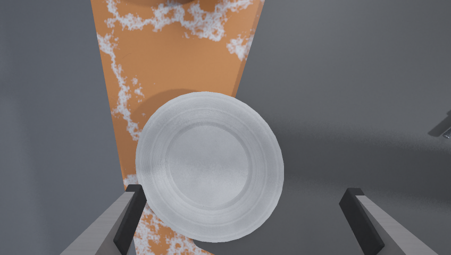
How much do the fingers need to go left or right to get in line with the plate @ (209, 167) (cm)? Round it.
left by 3
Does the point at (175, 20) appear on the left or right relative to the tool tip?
left
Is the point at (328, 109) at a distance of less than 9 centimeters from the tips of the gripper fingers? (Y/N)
N
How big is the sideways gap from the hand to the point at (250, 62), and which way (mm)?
right by 12
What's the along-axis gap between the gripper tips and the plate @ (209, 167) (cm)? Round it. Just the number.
8
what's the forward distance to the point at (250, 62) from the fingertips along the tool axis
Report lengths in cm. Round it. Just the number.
12
